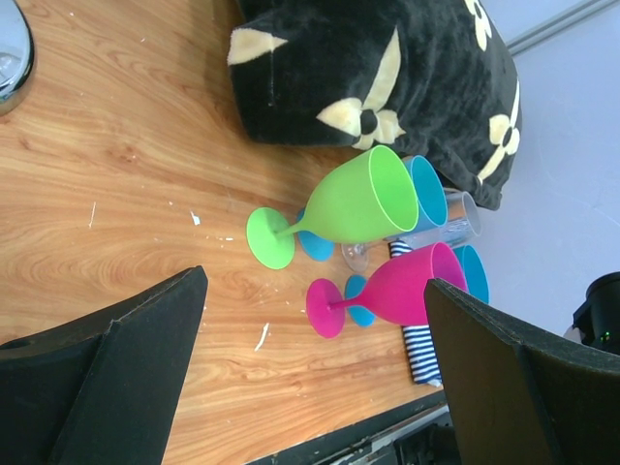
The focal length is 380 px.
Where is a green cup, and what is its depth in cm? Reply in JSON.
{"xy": [364, 202], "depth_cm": 31.8}
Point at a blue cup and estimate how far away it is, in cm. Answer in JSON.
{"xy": [468, 257], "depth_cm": 47.3}
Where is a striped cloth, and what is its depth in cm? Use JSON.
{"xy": [418, 341], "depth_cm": 61.3}
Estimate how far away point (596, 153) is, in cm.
74.9
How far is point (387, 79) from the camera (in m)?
0.418
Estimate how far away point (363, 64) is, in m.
0.389
